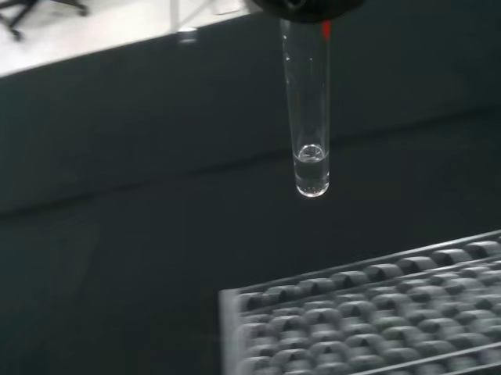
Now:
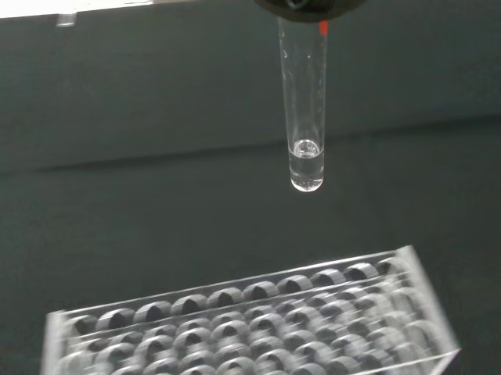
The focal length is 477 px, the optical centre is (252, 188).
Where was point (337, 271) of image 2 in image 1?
[489, 242]
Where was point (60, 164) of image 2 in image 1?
[202, 166]
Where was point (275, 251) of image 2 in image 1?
[415, 229]
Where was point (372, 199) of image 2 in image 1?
out of view
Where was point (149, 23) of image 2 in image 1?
[261, 27]
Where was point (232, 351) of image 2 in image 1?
[387, 323]
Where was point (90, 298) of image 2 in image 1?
[246, 280]
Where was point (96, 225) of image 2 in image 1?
[241, 216]
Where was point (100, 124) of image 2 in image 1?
[230, 127]
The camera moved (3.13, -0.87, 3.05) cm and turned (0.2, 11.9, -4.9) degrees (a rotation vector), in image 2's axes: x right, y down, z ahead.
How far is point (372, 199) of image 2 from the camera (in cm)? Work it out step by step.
Same point in image 1: out of view, so can't triangulate
Depth: about 47.5 cm
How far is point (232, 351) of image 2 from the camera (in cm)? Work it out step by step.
Same point in image 1: (387, 323)
Lens distortion: small
Without the rotation = (387, 323) rotated by (-0.2, -11.9, 4.9) degrees = (273, 327)
Shift in x = 273 - 232 = 41 px
Pixels from centre = 273 - 252 = 21 px
Depth = (focal length * move right - pixels from centre * move ahead) / shift = (477 * 3.13 - 21 * 3.05) / 41 = (1493.01 - 64.05) / 41 = 1428.96 / 41 = 34.9 cm
